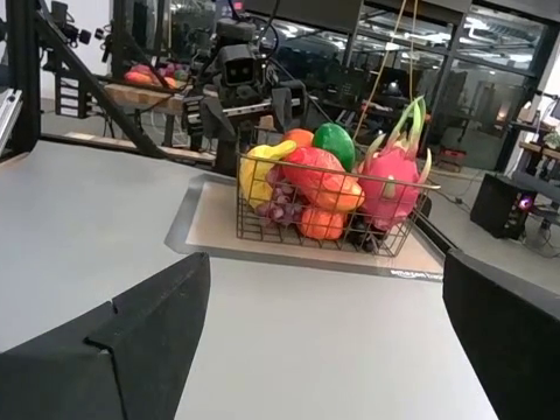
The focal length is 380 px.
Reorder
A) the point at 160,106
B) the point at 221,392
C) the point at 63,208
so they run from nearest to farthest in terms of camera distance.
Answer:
the point at 221,392
the point at 63,208
the point at 160,106

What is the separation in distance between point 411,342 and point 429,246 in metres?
0.26

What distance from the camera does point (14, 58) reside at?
625 millimetres

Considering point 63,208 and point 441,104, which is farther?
point 441,104

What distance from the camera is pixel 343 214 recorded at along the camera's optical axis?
51.8 centimetres

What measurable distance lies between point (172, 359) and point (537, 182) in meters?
3.78

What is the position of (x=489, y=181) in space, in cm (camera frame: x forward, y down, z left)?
(325.9, -25.5, -186.7)

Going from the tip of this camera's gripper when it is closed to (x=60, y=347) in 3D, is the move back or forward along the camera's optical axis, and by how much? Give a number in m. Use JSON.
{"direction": "back", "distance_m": 0.049}

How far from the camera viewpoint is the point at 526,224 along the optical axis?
3.40 m

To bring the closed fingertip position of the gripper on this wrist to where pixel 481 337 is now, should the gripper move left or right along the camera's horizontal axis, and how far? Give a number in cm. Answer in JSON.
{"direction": "right", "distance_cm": 3.0}

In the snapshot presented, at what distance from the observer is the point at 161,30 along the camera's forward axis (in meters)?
2.87

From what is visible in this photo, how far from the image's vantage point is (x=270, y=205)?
1.647 feet

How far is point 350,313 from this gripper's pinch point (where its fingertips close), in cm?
32.0

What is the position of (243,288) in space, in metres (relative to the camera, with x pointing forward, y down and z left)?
(0.415, 0.085, 0.039)

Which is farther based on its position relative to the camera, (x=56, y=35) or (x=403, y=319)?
(x=56, y=35)

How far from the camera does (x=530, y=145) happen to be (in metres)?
3.29

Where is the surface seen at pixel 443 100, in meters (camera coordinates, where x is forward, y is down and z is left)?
(4.803, -1.424, -2.145)

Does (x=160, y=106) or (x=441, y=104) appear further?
(x=441, y=104)

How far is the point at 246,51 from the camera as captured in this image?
52.8cm

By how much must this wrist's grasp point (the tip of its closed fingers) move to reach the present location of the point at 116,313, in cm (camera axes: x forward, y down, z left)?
(-3.8, 0.2, 4.6)

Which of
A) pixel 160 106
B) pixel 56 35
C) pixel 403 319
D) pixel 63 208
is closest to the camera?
pixel 403 319

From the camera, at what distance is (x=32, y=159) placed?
0.65m

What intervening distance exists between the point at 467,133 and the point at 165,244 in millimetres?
5342

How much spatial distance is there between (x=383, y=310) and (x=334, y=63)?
4450 millimetres

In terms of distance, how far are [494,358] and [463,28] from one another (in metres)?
5.47

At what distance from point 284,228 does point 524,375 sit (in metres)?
0.50

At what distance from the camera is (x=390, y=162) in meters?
0.50
